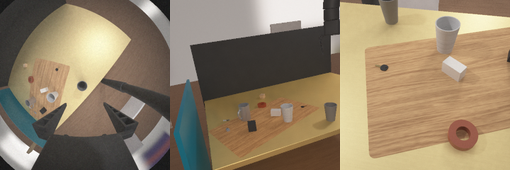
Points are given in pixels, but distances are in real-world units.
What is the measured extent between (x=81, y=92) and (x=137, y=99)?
1.20 meters

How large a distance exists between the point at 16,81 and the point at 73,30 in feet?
2.69

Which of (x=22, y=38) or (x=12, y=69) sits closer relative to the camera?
(x=22, y=38)

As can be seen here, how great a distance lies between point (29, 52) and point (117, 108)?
1.70m

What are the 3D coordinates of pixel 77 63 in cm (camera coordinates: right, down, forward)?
(-5.5, -16.0, 48.5)

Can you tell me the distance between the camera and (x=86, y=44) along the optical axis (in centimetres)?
46.3

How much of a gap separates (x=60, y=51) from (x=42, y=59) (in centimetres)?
17.4

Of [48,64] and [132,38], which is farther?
[132,38]

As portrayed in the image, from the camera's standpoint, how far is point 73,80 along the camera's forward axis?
503 mm

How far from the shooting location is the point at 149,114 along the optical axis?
54.27 inches

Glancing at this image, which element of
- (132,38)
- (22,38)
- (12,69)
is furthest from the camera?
(132,38)

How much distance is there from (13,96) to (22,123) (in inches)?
16.48

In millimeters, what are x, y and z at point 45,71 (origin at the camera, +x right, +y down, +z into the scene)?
(-324, -113, 484)

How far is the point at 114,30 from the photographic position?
443 mm

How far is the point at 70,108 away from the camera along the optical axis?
1.756 feet

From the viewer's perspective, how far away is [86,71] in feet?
1.62

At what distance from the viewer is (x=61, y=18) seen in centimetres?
40.6

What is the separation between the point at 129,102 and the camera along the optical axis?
3.871 feet

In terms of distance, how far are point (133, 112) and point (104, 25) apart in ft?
4.42

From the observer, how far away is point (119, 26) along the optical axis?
1.00m

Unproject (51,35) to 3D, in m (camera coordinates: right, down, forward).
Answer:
(-0.293, -0.452, 0.435)

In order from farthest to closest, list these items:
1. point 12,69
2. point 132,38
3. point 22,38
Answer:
point 132,38
point 12,69
point 22,38

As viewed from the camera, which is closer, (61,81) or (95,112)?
(61,81)
